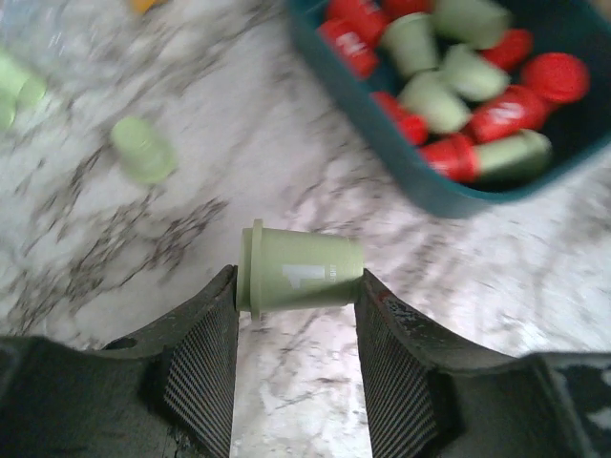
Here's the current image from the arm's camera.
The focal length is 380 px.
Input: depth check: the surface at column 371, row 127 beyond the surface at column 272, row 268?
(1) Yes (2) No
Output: (1)
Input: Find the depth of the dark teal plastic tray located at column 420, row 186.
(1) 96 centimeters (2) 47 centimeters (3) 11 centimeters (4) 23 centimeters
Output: (4)
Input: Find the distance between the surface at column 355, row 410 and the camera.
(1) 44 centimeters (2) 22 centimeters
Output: (2)
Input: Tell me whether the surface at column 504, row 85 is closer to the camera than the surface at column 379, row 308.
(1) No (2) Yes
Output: (1)
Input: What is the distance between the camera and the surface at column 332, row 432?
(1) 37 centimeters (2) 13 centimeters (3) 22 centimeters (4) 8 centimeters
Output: (3)
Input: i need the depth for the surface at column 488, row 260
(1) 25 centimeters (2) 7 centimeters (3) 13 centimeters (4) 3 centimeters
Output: (1)
